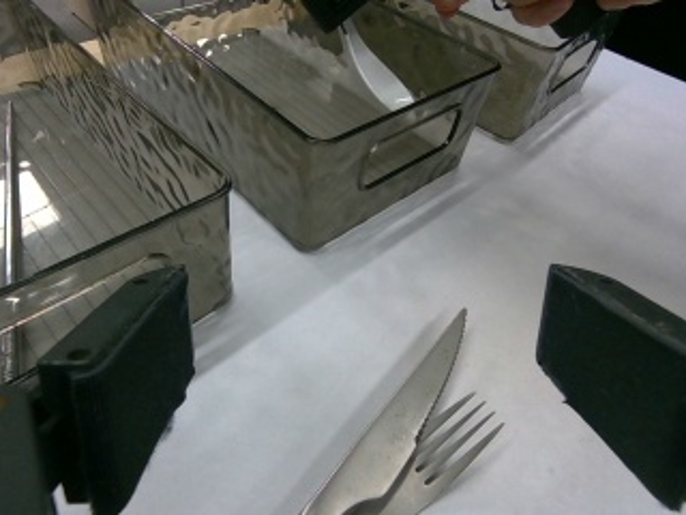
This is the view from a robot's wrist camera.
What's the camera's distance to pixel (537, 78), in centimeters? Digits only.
32.8
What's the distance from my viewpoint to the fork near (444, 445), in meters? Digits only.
0.202
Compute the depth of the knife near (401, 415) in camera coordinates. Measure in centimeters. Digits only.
19.6
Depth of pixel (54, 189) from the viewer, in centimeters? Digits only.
27.0
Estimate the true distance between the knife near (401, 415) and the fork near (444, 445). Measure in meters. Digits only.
0.025
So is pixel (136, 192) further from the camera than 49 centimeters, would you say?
no
